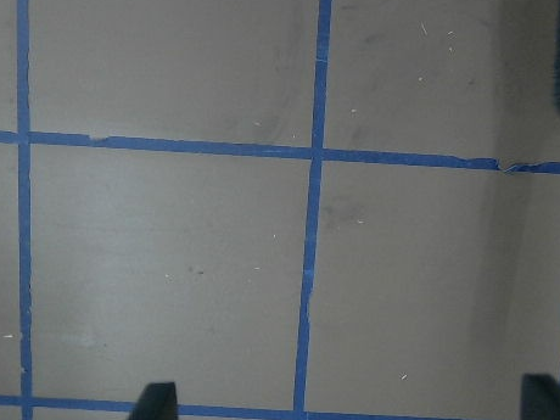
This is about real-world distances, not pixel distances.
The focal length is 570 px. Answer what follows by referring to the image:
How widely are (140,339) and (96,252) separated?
0.086m

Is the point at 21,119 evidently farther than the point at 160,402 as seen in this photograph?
Yes

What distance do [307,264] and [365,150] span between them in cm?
11.0

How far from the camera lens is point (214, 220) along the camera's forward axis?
0.482 m

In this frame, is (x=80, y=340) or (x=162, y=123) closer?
(x=162, y=123)

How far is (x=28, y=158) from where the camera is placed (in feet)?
1.566

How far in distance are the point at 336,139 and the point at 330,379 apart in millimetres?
214

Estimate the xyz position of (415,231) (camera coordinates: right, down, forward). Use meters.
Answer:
(0.115, 0.019, 0.477)

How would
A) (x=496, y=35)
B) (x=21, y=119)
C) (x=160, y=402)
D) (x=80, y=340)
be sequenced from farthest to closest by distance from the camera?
(x=80, y=340) → (x=21, y=119) → (x=496, y=35) → (x=160, y=402)

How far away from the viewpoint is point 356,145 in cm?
46.4

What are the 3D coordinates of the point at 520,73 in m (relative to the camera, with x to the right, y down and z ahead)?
(0.195, -0.111, 0.447)

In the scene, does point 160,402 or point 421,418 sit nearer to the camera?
point 160,402

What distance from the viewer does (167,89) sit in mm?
461

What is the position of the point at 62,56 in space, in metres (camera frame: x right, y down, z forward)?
(-0.175, -0.124, 0.459)

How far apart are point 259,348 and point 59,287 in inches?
7.17

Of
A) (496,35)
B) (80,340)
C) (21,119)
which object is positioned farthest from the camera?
(80,340)

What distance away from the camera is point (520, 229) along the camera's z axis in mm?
474

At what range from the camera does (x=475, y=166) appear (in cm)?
46.4

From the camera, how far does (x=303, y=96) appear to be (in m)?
0.458

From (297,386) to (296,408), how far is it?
0.021 meters

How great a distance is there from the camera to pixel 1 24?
45.6cm

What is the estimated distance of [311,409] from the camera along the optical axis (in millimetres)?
515

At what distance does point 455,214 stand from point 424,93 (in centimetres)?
10.6
